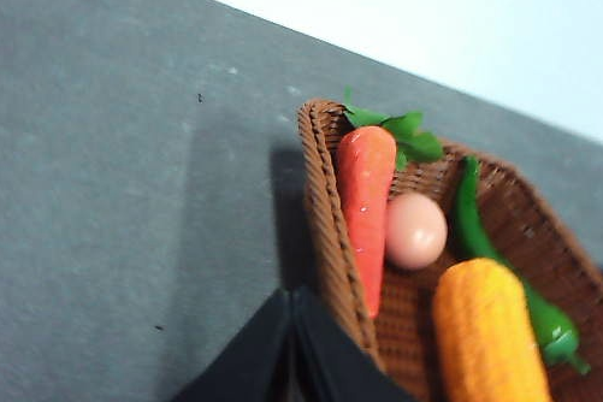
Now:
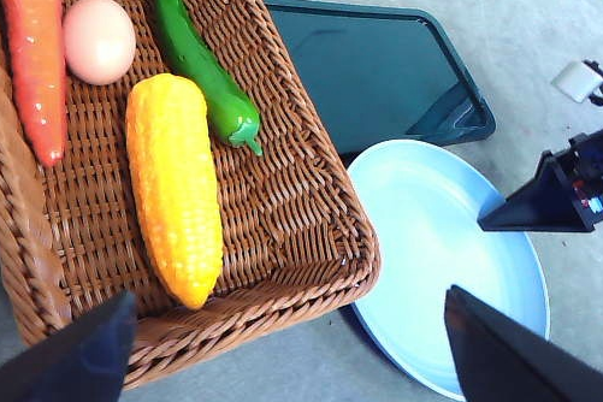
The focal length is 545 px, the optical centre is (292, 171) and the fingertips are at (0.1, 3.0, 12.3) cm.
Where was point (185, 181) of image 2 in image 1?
[517, 361]
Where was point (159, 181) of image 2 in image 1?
[486, 354]
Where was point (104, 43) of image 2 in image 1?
[420, 230]
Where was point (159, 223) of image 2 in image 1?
[486, 401]
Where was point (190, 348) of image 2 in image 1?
out of view
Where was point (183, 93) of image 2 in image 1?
[505, 278]
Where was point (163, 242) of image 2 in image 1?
out of view
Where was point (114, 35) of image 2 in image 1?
[430, 226]
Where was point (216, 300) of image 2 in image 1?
out of view
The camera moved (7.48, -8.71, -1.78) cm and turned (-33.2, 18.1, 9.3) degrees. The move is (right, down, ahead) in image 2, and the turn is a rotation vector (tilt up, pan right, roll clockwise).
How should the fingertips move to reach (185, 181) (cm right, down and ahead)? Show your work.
Same point in image 1: (517, 361)
Lens distortion: small
With the camera's turn undone = (517, 361) rotated by (33.2, -18.1, -9.3) degrees = (328, 10)
Disparity in y = 10 - 181 = -171 px
Pixels from centre = 10 - 171 = -161 px
Depth = (focal length * move down - pixels from centre * move ahead) / disparity = (545 * (-8.71) - (-161) * (-1.78)) / (-171) = (-4746.95 - 286.58) / (-171) = -5033.53 / (-171) = 29.4 cm
Right of the camera = (x - centre x) * depth / focal length = (185 - 292) * 29.4 / 545 = -5.8 cm
Down from the camera = (y - centre y) * depth / focal length = (181 - 171) * 29.4 / 545 = 0.5 cm
From the fingertips = (right, down, depth) - fingertips = (-5.8, 0.5, 29.4) - (0.1, 3.0, 12.3) = (-5.9, -2.5, 17.1) cm
Would closing now pinch that exact spot? no
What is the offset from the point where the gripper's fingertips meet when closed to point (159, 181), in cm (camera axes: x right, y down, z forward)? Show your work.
Same point in image 1: (486, 354)
Lens distortion: small
With the camera's turn undone = (486, 354) rotated by (33.2, -18.1, -9.3) degrees = (301, 8)
Disparity in y = 8 - 181 = -173 px
Pixels from centre = 8 - 171 = -163 px
Depth = (focal length * move down - pixels from centre * move ahead) / disparity = (545 * (-8.71) - (-163) * (-1.78)) / (-173) = (-4746.95 - 290.14) / (-173) = -5037.09 / (-173) = 29.1 cm
Right of the camera = (x - centre x) * depth / focal length = (159 - 292) * 29.1 / 545 = -7.1 cm
Down from the camera = (y - centre y) * depth / focal length = (181 - 171) * 29.1 / 545 = 0.5 cm
From the fingertips = (right, down, depth) - fingertips = (-7.1, 0.5, 29.1) - (0.1, 3.0, 12.3) = (-7.2, -2.5, 16.8) cm
Would closing now pinch that exact spot? no
